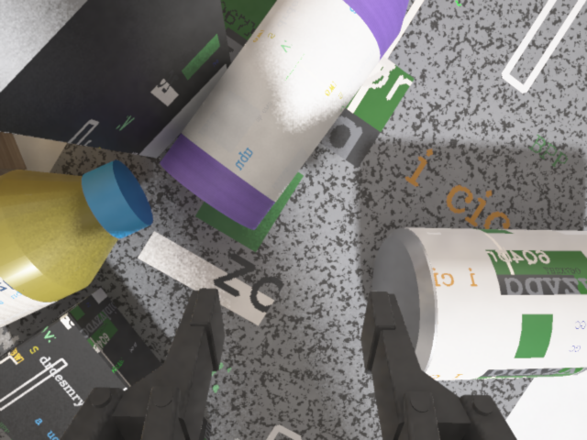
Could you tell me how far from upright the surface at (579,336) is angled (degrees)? 84
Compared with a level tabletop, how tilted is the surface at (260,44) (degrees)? 46
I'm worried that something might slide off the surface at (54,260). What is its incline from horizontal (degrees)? 42
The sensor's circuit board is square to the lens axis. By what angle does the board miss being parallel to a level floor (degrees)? 9
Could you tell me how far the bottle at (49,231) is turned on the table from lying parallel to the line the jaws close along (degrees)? 26
